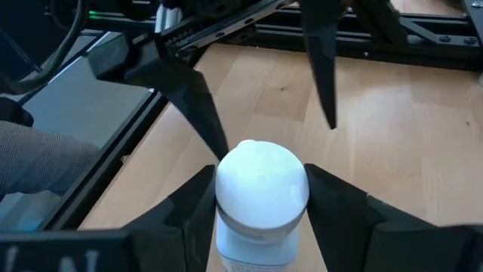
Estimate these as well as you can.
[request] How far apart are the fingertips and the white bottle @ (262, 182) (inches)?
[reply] 0.4
